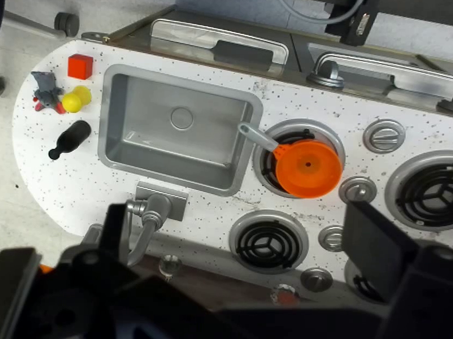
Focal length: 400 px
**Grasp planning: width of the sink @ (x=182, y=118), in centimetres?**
17.8 centimetres

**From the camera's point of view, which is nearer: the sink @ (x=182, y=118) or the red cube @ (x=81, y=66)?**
the red cube

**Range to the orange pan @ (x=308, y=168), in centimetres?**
59.3 centimetres

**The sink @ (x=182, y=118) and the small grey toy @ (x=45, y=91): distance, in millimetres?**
232 millimetres

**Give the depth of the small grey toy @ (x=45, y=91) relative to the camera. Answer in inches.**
24.9 inches

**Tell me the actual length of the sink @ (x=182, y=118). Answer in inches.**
9.8 inches

